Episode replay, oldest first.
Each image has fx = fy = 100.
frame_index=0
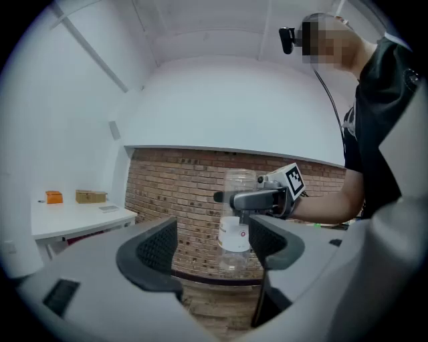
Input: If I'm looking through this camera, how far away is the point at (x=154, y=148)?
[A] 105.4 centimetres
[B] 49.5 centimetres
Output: A
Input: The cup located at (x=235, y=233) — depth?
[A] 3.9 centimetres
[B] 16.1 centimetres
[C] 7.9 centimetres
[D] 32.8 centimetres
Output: B
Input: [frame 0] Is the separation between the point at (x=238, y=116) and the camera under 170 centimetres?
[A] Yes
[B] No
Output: A
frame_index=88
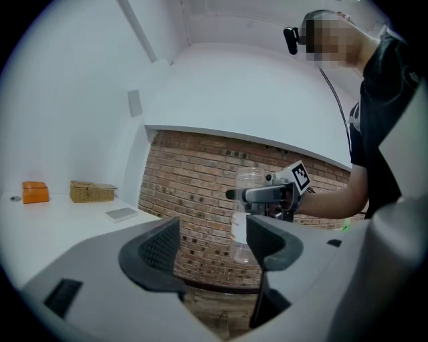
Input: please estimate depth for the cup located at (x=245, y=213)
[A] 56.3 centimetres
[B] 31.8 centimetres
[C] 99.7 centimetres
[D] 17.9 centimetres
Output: D
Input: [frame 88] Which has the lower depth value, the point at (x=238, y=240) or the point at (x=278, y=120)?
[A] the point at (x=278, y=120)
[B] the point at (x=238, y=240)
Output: B
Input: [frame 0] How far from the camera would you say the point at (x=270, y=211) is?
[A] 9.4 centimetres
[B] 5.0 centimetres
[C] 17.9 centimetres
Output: C
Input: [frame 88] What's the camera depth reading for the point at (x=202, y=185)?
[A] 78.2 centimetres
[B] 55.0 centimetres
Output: A
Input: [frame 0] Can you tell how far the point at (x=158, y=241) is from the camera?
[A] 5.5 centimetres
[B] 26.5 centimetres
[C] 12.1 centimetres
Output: A
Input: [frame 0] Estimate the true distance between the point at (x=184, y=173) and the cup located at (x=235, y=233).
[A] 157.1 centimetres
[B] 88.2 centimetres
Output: B
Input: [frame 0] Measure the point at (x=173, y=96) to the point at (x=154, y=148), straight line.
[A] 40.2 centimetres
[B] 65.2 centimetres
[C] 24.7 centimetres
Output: B
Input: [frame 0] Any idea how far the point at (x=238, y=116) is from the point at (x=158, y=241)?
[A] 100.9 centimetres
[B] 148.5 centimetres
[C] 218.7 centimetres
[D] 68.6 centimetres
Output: A
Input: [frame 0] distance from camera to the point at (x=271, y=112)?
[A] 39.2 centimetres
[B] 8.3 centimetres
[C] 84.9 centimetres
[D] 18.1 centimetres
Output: C
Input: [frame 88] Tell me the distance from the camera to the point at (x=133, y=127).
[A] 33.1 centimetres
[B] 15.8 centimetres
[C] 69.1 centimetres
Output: C
